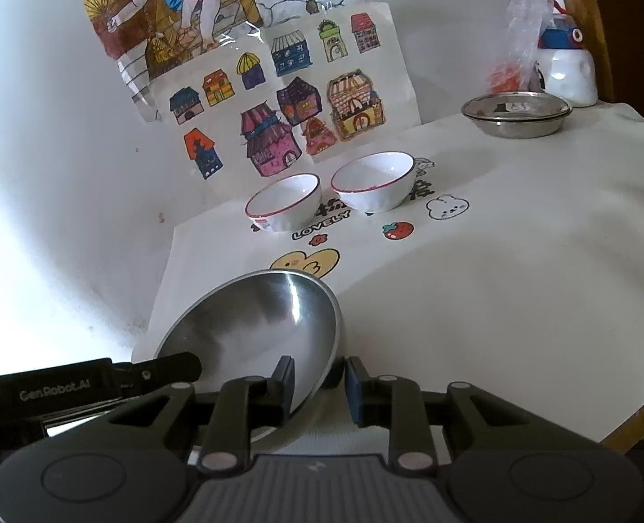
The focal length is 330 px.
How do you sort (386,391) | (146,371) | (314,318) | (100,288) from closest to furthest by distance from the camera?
1. (386,391)
2. (146,371)
3. (314,318)
4. (100,288)

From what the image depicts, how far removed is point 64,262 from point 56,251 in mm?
31

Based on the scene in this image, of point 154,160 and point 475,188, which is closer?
point 475,188

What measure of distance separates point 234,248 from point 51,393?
0.31 metres

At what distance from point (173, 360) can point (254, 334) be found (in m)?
0.06

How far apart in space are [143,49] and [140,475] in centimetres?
53.8

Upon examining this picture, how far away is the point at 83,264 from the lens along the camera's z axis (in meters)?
0.54

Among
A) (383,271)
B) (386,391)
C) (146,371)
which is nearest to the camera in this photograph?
(386,391)

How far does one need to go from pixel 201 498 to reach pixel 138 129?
0.54 m

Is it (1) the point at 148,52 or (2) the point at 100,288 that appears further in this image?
(2) the point at 100,288

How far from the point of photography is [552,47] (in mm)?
349

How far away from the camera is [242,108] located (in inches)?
18.10

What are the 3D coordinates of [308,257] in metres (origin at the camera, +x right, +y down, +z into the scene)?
(-0.013, -0.003, 0.320)

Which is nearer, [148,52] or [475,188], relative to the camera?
[475,188]

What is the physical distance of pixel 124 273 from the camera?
0.57 meters

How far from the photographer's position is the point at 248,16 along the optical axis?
15.06 inches

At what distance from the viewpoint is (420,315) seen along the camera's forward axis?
21.7 cm

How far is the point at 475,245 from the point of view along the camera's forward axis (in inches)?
9.79

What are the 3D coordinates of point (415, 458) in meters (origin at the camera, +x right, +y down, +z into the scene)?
(0.018, 0.037, 0.054)

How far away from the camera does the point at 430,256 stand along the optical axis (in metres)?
0.26

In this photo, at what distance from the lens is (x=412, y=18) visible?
416mm

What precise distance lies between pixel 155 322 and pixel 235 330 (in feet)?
0.62

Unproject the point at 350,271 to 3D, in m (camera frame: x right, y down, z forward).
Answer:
(0.024, 0.008, 0.282)
